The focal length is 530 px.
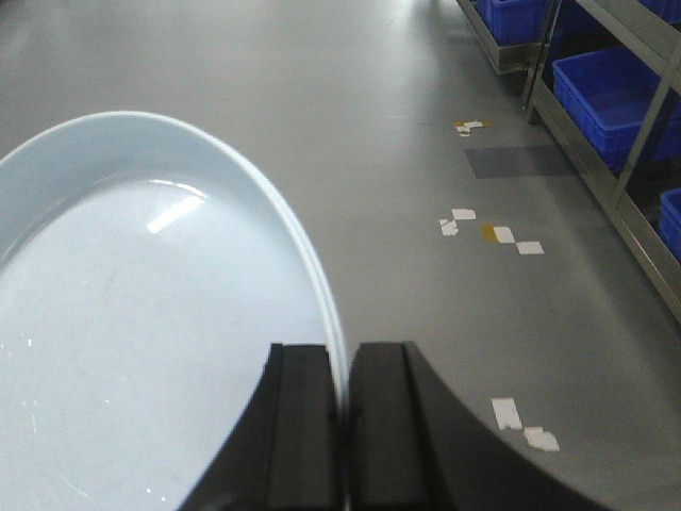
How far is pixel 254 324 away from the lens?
0.170 metres

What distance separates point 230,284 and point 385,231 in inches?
55.35

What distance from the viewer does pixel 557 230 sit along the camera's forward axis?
61.84 inches

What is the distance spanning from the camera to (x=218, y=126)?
78.43 inches

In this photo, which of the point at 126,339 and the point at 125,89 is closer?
the point at 126,339

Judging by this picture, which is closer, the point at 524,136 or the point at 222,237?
the point at 222,237

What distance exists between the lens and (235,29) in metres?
2.647

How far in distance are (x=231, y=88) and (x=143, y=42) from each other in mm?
690

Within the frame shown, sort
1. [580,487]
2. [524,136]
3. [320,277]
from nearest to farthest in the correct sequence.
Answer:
[320,277]
[580,487]
[524,136]

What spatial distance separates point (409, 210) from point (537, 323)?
20.34 inches

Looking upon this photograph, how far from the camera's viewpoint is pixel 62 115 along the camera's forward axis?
2.053 meters

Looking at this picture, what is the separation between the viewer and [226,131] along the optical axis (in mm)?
1963

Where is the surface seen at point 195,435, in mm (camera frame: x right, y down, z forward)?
(-46, 64, 169)

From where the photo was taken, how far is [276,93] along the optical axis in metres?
2.173

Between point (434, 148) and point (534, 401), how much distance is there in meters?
0.989

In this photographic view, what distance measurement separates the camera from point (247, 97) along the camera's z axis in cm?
215.2

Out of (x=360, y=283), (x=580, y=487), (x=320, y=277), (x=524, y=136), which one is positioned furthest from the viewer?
(x=524, y=136)

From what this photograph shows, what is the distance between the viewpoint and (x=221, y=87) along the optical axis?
220.4 centimetres

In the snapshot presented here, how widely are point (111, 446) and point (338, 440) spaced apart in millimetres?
118

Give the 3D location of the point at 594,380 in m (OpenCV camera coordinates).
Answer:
(0.582, 0.328, 1.212)

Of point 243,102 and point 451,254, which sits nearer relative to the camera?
point 451,254

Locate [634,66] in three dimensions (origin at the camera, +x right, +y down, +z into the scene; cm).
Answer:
(96.3, -55.9, 173.3)

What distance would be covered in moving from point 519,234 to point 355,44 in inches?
54.89
